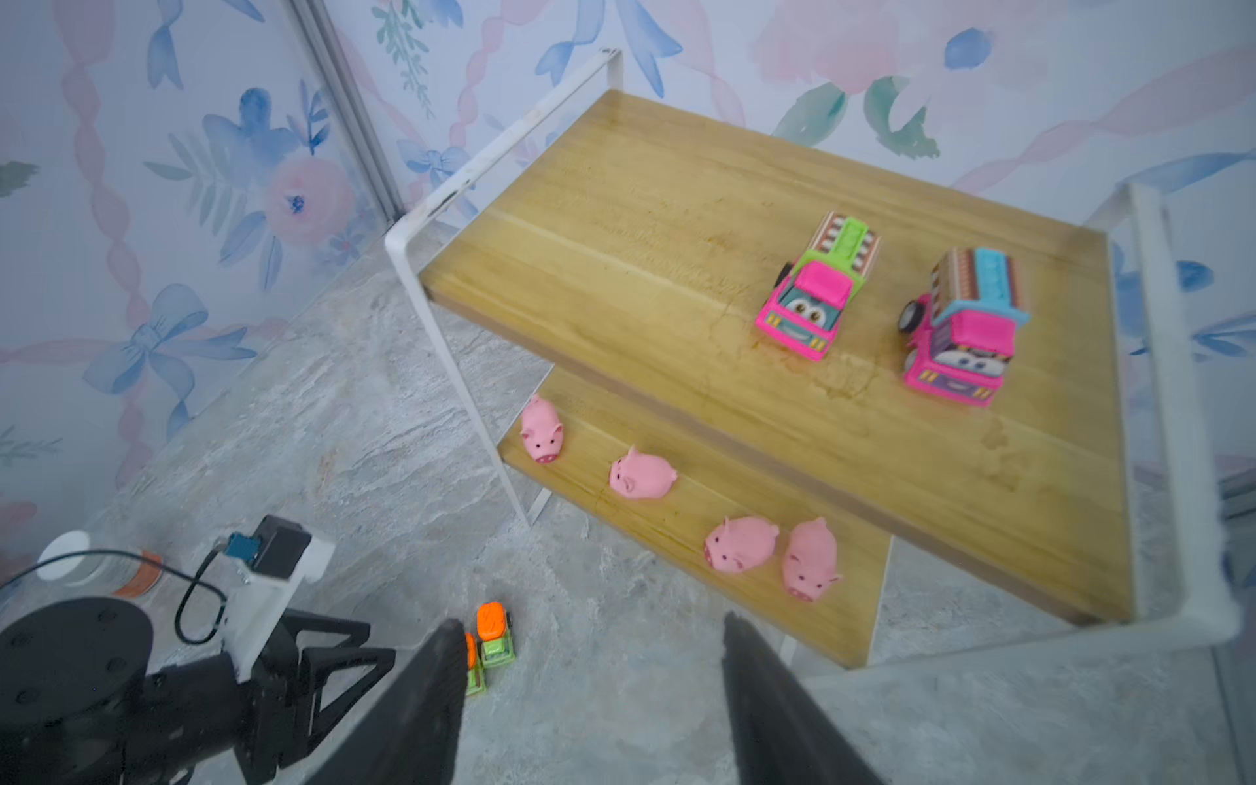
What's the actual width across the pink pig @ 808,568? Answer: 1.3 in
